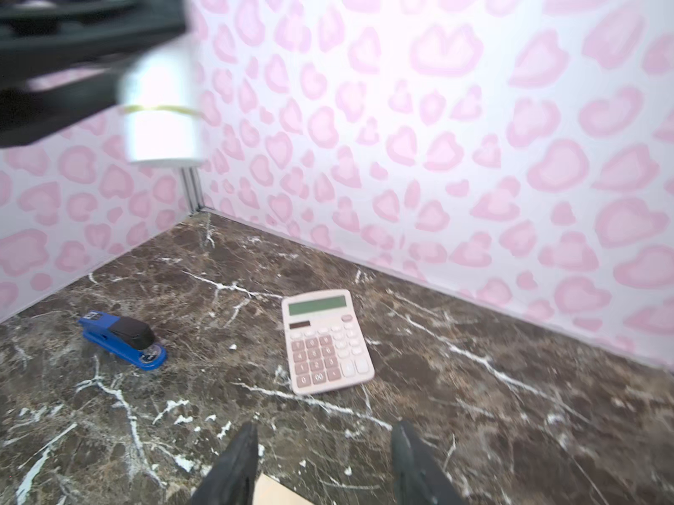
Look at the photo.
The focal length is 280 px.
distance camera point 305,417
Round it.
=> 0.37 m
The pink-keyed calculator at 326,341 to the blue-and-black stapler at 123,341, how far? Round it.
=> 0.29 m
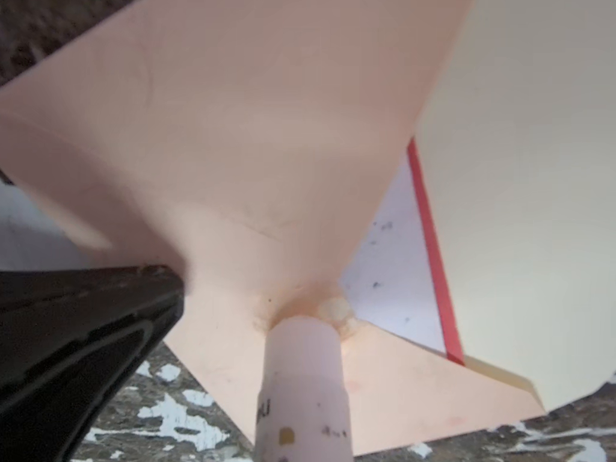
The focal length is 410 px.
distance camera the letter at 396,261
Round it.
=> 0.11 m
The pale pink glue stick at 302,412 to the envelope at 255,99, how far? Round it.
=> 0.07 m
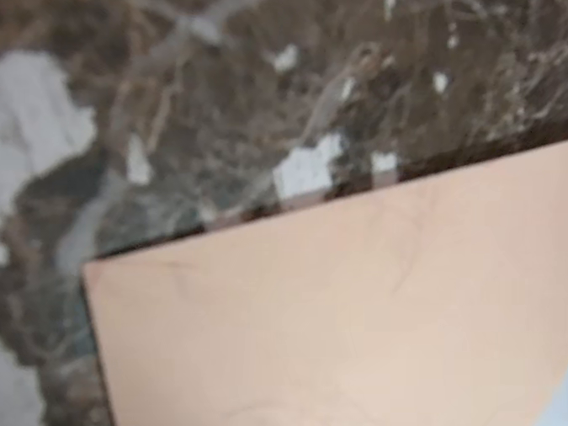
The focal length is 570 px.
distance camera point 527,82
Round it.
=> 0.10 m
Point 499,25 to point 511,366, how far? Round it.
=> 0.06 m
